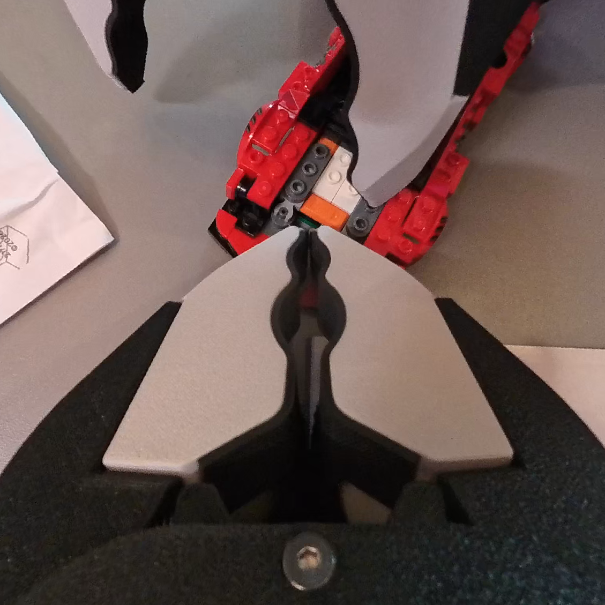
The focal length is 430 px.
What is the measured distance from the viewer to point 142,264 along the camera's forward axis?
0.146 m

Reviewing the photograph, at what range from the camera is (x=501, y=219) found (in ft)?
0.555

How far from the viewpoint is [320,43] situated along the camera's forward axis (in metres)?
0.171

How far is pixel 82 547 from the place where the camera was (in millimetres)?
59

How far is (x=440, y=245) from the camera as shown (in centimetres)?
16.4

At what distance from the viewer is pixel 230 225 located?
14.3cm

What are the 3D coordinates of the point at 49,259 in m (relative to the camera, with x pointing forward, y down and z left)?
(0.140, -0.015, 0.082)

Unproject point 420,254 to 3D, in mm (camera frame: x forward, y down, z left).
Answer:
(140, -17, -39)

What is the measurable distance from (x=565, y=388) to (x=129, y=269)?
0.527 feet

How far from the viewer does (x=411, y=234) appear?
0.139 meters

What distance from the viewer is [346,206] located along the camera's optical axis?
145 millimetres

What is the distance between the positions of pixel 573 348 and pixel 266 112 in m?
0.142

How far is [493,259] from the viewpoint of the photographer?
0.544ft

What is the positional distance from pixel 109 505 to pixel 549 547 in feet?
0.190

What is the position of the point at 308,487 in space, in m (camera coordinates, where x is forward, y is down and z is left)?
(0.142, 0.056, -0.002)
